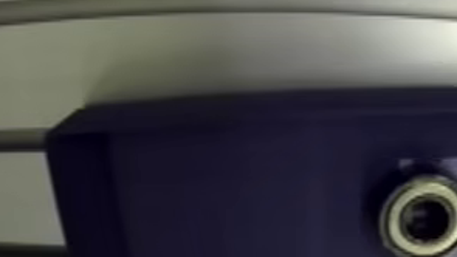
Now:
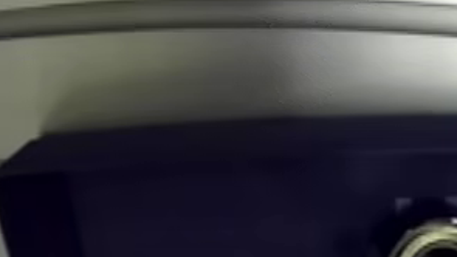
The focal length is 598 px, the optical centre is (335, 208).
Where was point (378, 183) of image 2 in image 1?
[382, 146]
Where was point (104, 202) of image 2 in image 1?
[140, 165]
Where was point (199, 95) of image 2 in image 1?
[227, 70]
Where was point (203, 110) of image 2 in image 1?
[230, 83]
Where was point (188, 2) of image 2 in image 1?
out of view
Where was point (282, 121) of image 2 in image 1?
[299, 92]
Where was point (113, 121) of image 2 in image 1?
[150, 93]
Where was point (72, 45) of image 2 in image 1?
[115, 27]
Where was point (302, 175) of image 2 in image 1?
[316, 140]
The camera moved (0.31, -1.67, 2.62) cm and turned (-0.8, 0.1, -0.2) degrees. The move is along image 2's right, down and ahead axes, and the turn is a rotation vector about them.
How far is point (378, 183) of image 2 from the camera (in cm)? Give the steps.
In image 1: (382, 146)
Lens distortion: small
Corrected for the turn = (382, 146) rotated by (0.8, -0.1, 0.2) degrees = (381, 138)
Disparity in y = 138 - 183 = -45 px
Pixels from centre = 138 - 208 = -70 px
Depth = (focal length × move down - pixels from centre × move ahead) / disparity = (598 × (-1.67) - (-70) × 2.62) / (-45) = (-998.66 - (-183.4)) / (-45) = -815.26 / (-45) = 18.1 cm
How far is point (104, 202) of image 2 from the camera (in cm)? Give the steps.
In image 1: (140, 165)
Lens distortion: too large to triangulate
Depth ≈ 18.1 cm
